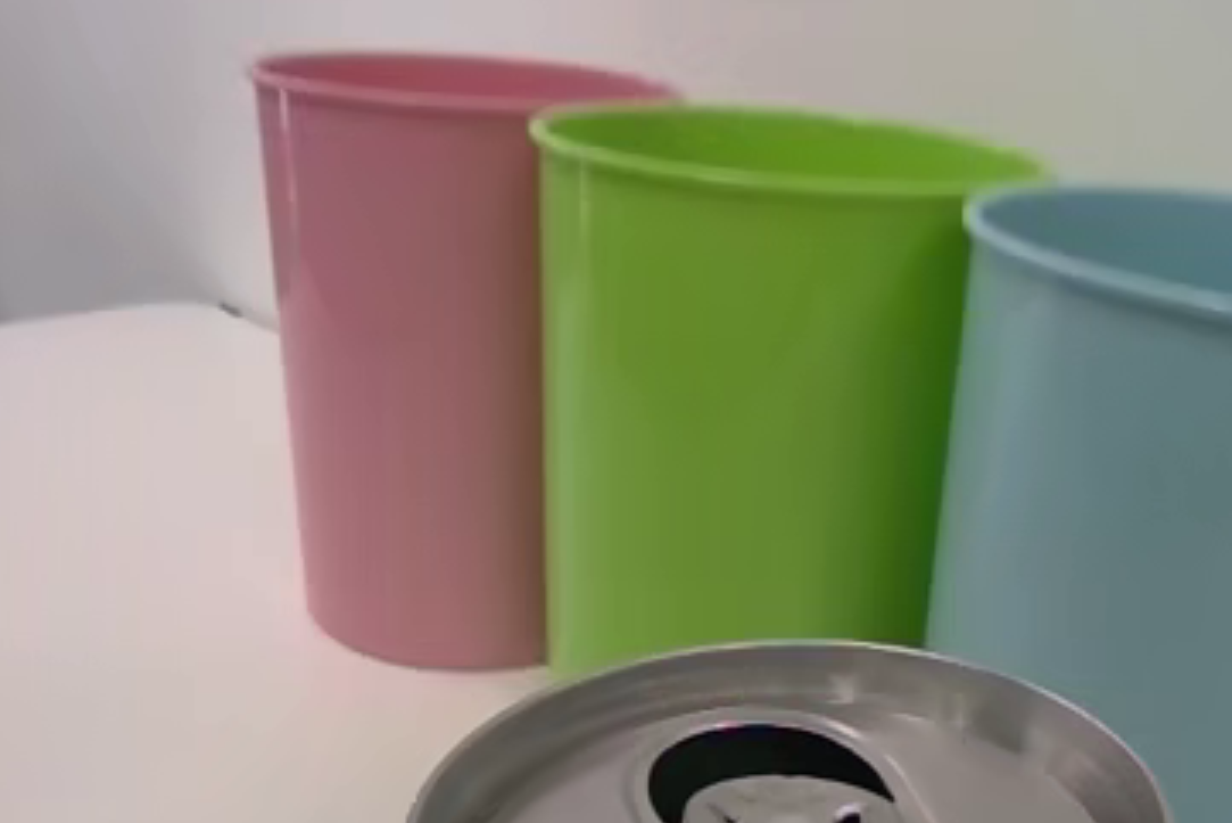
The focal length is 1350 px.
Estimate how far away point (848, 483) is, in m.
0.391
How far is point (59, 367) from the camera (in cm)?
83.5
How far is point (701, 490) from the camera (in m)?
0.392
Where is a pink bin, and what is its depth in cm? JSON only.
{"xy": [404, 230], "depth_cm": 46.0}
